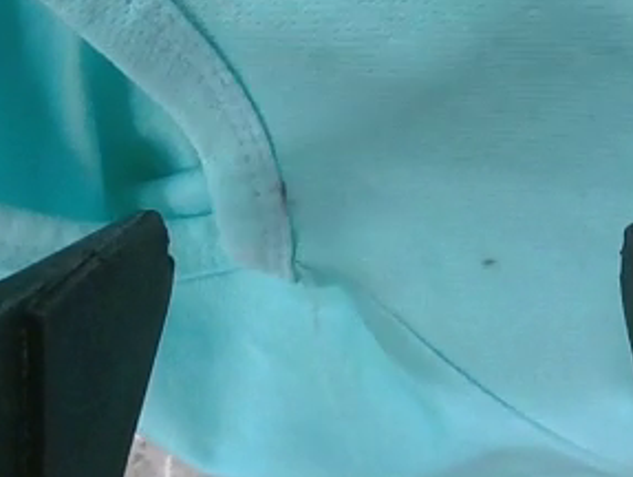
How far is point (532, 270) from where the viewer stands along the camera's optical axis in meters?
0.173

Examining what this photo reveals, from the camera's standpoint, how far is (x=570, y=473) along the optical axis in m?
0.199

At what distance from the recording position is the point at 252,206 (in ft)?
0.566

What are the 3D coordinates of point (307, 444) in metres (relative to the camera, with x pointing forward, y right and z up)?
(0.208, -0.001, -0.047)

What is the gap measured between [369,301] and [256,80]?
0.184ft

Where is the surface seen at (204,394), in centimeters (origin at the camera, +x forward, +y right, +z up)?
(21.1, -2.5, -3.5)

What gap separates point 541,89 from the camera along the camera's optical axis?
0.496ft

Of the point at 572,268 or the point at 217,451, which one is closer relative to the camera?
the point at 572,268

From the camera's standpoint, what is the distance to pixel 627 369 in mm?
178

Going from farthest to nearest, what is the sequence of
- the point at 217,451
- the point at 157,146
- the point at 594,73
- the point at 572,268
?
the point at 217,451 > the point at 157,146 > the point at 572,268 > the point at 594,73

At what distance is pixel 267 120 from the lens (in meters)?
0.162

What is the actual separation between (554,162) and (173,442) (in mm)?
116

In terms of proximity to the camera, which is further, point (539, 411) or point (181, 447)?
point (181, 447)

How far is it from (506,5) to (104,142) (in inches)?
3.80

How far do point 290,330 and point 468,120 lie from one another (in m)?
0.067

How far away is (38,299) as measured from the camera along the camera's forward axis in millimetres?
114

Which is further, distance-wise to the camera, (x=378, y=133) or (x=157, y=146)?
(x=157, y=146)

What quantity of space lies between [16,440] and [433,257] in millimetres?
93

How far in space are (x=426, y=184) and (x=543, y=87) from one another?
0.031 meters

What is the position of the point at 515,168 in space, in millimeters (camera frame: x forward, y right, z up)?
(162, 38, 13)

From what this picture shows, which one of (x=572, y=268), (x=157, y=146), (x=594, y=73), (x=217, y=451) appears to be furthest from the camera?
(x=217, y=451)

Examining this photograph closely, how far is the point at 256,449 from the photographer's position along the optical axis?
0.702 feet

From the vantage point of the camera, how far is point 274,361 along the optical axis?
20.2 centimetres
